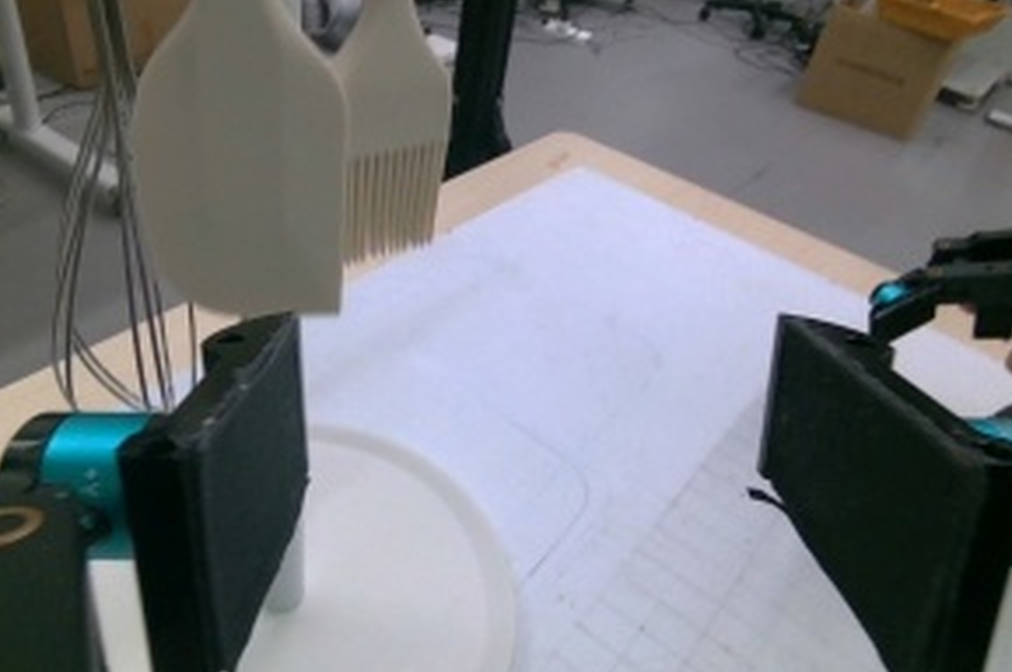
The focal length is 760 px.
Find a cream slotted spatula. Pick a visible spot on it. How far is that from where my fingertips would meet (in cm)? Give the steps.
Where the fingertips would meet: at (527, 377), depth ≈ 11.4 cm
Cream slotted spatula: at (236, 110), depth ≈ 15.5 cm
Ahead = object depth − fingertip depth = 15.5 − 11.4 = 4.1 cm
Right of the fingertips ≈ -5.6 cm
Down from the fingertips ≈ -5.2 cm
Distance = √(ahead² + right² + down²) = √(4.1² + (-5.6)² + (-5.2)²) = 8.7 cm
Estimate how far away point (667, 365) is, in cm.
51.2
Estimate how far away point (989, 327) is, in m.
0.39
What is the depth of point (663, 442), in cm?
45.4
